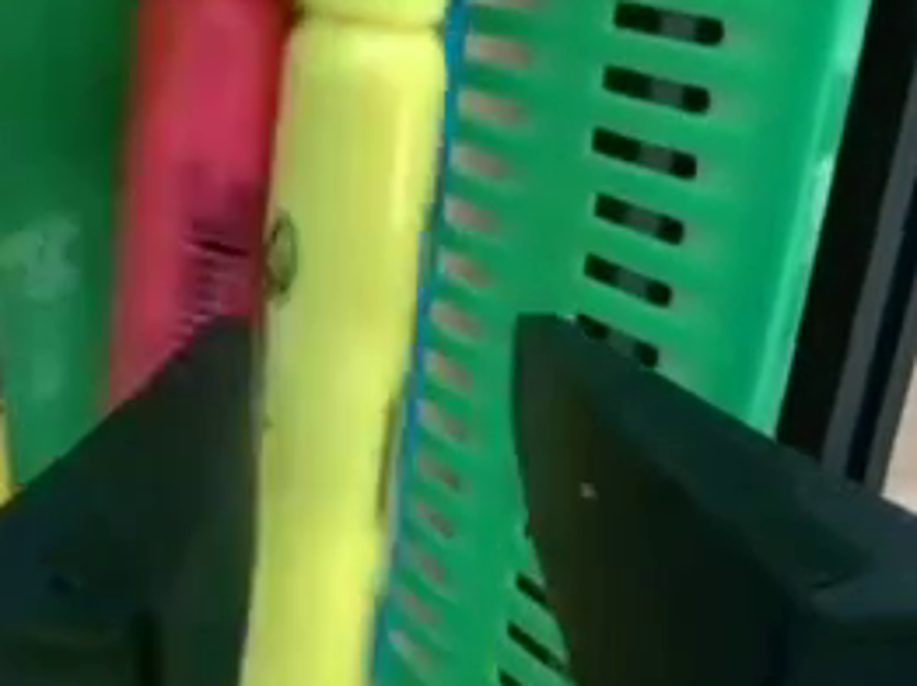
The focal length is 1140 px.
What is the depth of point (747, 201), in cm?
11.6
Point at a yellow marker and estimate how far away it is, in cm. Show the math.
Location: (358, 85)
Opposite edges: (266, 261), (419, 274)
Span in the image = √((419 - 266)² + (274 - 261)²) = 154 px
Physical span ≈ 1.7 cm
Depth = focal length × physical span / span in the image = 1140 × 1.7 / 154 = 12.6 cm
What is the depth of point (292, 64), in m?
0.118
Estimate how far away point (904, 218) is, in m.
0.182
